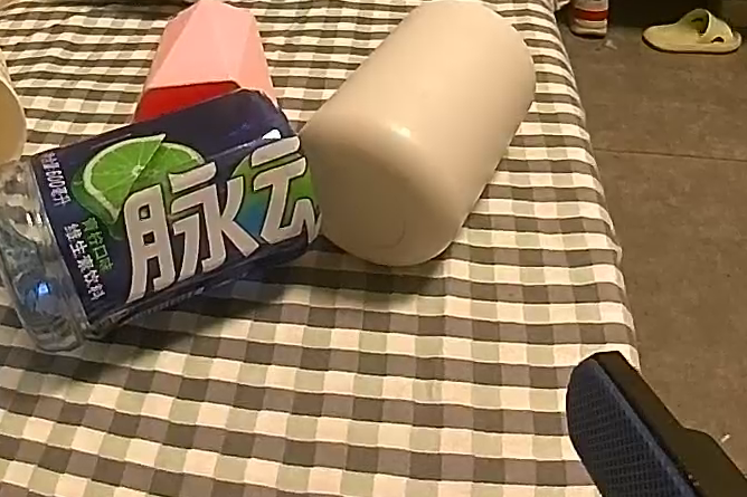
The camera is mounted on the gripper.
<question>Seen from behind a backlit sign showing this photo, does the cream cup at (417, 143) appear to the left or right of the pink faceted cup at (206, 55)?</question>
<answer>Left</answer>
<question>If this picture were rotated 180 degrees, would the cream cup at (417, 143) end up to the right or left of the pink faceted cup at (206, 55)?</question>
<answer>Left</answer>
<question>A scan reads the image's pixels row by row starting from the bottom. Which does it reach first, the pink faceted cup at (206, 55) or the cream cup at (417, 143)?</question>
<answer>The cream cup</answer>
